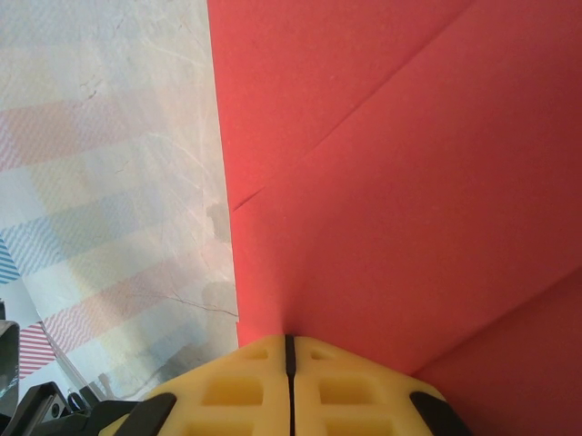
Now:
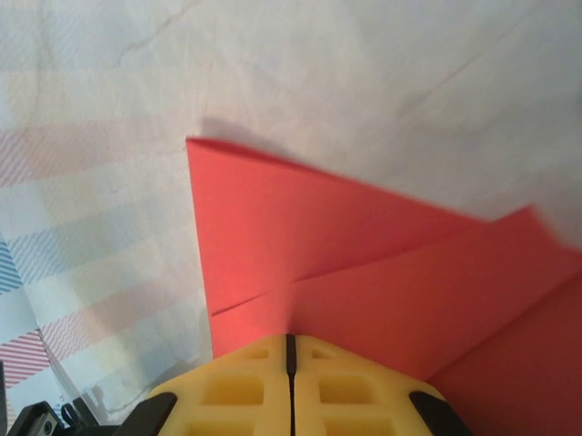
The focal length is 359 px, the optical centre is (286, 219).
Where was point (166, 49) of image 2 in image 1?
out of view
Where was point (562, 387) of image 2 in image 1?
on the gripper
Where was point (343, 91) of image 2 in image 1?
out of view
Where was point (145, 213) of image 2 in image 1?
[129, 106]
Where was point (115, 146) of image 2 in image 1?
[86, 23]
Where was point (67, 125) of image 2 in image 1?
[32, 29]
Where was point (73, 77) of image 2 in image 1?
out of view
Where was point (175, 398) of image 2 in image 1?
on the gripper
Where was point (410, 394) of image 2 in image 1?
on the gripper
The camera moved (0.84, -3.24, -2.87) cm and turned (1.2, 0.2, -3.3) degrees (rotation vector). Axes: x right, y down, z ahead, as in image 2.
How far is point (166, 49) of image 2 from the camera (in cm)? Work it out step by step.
In image 1: out of view, so can't triangulate
Depth by eye ≈ 9.3 cm
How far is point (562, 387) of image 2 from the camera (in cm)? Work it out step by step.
In image 1: it moves with the camera, so can't triangulate
Depth by eye ≈ 5.2 cm
